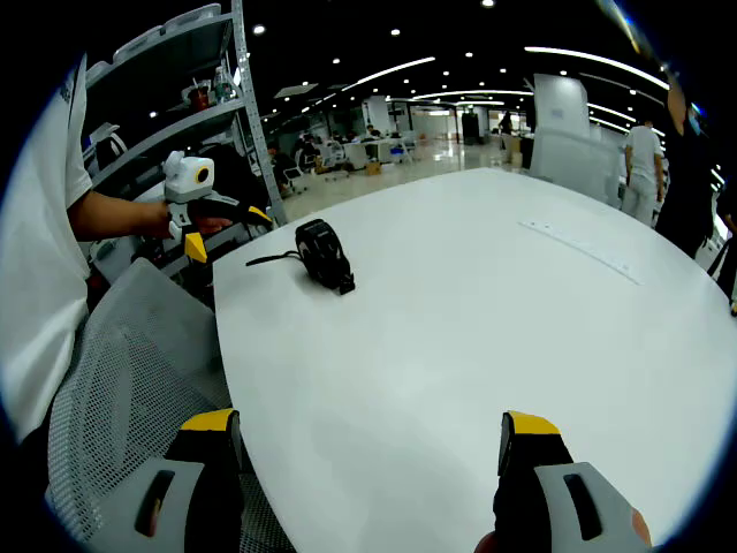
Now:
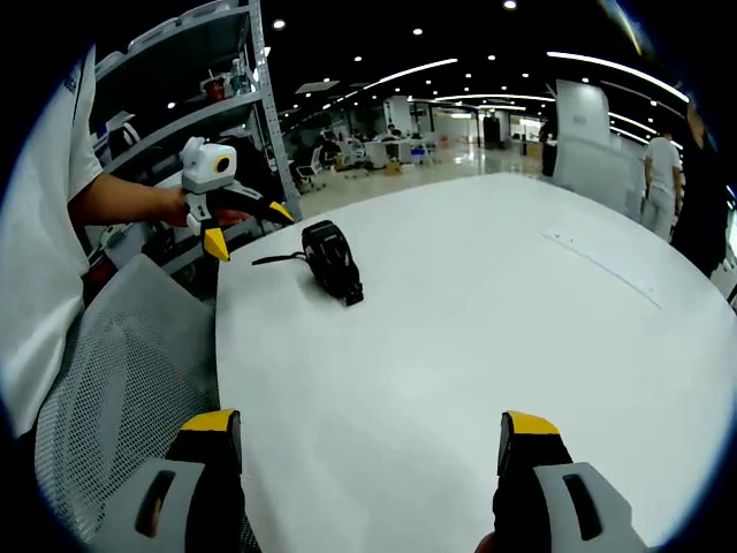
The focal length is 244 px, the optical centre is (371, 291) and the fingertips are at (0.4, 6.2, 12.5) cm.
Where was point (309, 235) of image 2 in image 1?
[303, 233]
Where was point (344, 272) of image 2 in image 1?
[336, 265]
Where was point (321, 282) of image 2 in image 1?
[315, 276]
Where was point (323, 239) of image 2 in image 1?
[316, 235]
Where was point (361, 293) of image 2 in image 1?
[353, 282]
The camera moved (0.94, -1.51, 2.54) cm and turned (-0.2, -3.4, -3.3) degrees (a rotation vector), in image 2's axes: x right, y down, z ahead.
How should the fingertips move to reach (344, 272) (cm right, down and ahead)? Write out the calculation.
Match in image 1: (336, 265)
Lens distortion: small
With the camera's turn undone = (336, 265) rotated by (0.2, 3.4, 3.3) degrees = (352, 263)
Disparity in y = 263 - 272 = -9 px, too small to triangulate
Depth ≈ 30.8 cm
Right of the camera = (x - centre x) * depth / focal length = (344 - 371) * 30.8 / 244 = -3.4 cm
Down from the camera = (y - centre y) * depth / focal length = (272 - 291) * 30.8 / 244 = -2.4 cm
Offset = (right, down, depth) - fingertips = (-3.4, -2.4, 30.8) - (0.4, 6.2, 12.5) = (-3.8, -8.6, 18.3) cm
Between the fingers? no
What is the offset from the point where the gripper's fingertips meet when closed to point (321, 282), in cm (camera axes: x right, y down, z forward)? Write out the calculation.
Match in image 1: (315, 276)
Lens distortion: too large to triangulate
Depth ≈ 34.0 cm
Right of the camera = (x - centre x) * depth / focal length = (321 - 371) * 34.0 / 244 = -7.0 cm
Down from the camera = (y - centre y) * depth / focal length = (282 - 291) * 34.0 / 244 = -1.3 cm
Offset = (right, down, depth) - fingertips = (-7.0, -1.3, 34.0) - (0.4, 6.2, 12.5) = (-7.4, -7.5, 21.5) cm
Between the fingers? no
